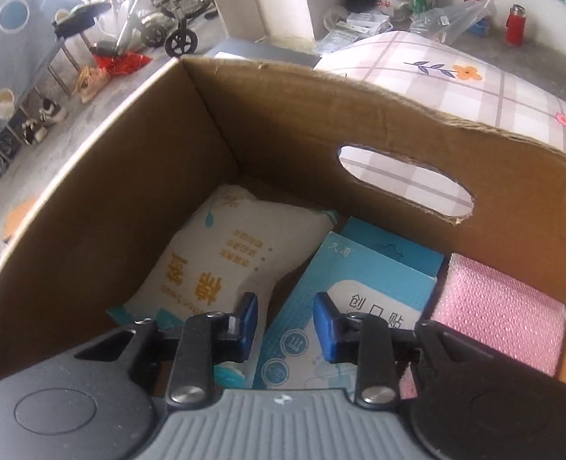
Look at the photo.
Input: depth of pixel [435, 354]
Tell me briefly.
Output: Close to 7.0 cm.
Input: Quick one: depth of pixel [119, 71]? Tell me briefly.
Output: It's roughly 151.2 cm from the lens.
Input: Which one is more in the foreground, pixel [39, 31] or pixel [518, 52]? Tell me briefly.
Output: Looks like pixel [518, 52].
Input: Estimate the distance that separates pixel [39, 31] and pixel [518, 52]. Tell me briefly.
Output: Approximately 259.1 cm.
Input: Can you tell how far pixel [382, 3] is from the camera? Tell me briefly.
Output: 113.2 cm, roughly.
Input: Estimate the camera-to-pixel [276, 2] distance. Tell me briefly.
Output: Close to 114.4 cm.
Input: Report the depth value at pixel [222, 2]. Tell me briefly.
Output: About 111.7 cm.
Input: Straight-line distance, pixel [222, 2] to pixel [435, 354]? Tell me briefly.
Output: About 148.5 cm.
